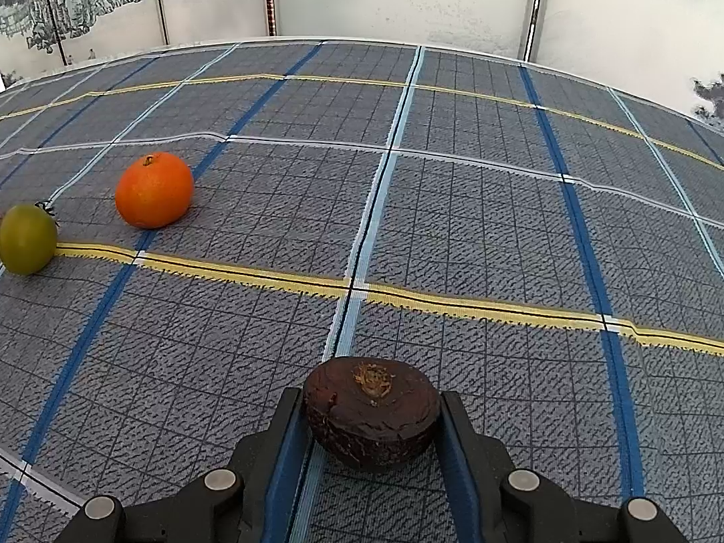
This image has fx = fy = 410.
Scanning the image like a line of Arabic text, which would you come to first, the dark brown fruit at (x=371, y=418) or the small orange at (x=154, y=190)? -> The dark brown fruit
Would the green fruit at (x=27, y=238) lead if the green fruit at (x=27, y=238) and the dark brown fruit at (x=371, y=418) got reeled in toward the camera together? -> No
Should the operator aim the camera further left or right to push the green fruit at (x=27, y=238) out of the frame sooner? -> Right
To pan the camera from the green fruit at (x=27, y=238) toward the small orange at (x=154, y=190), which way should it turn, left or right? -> Right
